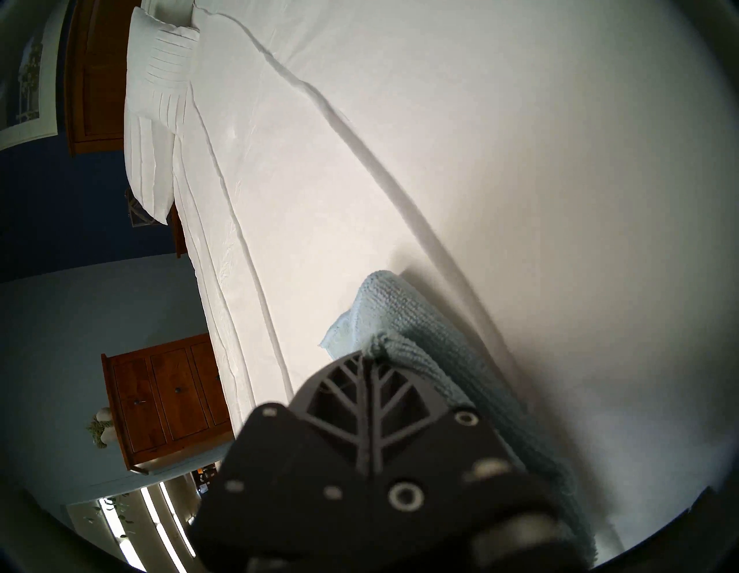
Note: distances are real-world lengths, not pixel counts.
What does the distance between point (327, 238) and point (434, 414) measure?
5.92 inches

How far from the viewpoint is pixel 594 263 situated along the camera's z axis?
7.6cm

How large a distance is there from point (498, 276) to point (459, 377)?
0.040m

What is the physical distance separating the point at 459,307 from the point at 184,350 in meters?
1.836

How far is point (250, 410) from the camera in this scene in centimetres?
47.5

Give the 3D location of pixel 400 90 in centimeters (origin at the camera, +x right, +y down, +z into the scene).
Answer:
(1.7, -9.4, 13.1)

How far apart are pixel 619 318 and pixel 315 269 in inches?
7.50

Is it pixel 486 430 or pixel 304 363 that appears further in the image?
pixel 304 363

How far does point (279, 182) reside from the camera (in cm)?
26.7

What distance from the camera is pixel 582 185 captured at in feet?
0.250

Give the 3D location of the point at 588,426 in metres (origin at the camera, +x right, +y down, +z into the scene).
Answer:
(0.073, 0.048, 0.078)

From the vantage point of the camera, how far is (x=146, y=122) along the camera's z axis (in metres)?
0.841

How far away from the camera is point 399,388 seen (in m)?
0.097

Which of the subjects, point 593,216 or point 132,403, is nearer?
point 593,216

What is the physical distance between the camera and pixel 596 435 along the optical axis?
0.076m

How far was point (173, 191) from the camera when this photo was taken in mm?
1112

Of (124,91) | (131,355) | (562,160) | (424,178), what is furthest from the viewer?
(131,355)

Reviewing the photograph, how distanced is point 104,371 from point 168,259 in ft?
3.952

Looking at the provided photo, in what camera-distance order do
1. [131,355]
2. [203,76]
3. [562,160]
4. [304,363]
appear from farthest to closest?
[131,355], [203,76], [304,363], [562,160]

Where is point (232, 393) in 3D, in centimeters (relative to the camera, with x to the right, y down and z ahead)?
(-32.9, 27.8, 66.0)

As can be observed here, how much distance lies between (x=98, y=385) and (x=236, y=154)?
2.127 meters

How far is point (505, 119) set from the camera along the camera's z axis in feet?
0.304

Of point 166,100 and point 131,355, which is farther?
point 131,355
